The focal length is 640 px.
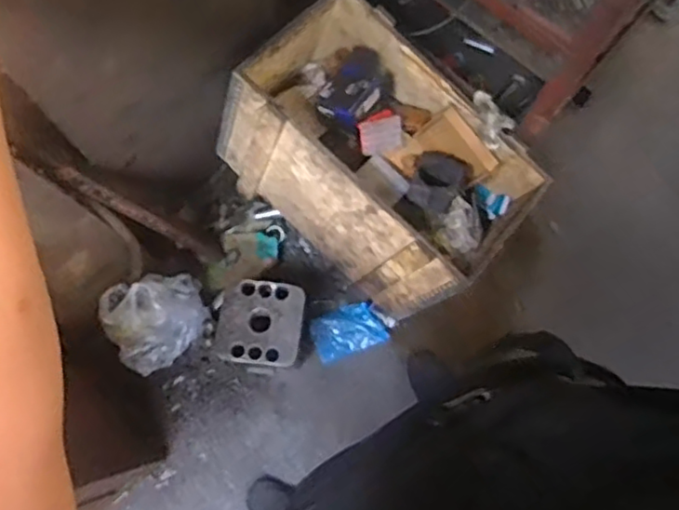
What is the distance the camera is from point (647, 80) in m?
1.527

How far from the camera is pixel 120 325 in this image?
1.325 m

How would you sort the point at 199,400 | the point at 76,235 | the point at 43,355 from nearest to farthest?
the point at 43,355 < the point at 76,235 < the point at 199,400

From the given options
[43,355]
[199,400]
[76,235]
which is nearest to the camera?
[43,355]

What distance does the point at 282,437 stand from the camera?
4.488 feet

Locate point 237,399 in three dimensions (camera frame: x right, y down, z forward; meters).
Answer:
(-0.216, 0.307, 1.385)

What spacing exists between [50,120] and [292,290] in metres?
0.551

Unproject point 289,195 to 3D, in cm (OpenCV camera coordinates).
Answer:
(-9.7, -11.6, 126.4)

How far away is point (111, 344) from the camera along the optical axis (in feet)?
4.413

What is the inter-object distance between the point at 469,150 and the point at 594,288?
528 mm

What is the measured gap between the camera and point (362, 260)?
4.099 ft

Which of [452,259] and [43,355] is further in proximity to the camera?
[452,259]

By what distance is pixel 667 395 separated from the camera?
1.309 feet

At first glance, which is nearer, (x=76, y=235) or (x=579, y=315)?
(x=76, y=235)

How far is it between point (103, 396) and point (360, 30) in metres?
0.930

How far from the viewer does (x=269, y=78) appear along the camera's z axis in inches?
45.09

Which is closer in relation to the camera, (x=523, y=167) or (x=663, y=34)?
(x=523, y=167)

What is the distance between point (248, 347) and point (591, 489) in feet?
3.227

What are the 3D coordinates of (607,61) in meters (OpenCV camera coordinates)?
(0.621, -0.446, 1.456)

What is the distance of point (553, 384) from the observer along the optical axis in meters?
0.470

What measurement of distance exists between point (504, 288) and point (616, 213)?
1.039ft

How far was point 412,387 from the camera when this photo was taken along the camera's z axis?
4.533ft

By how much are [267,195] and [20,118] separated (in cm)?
55.4
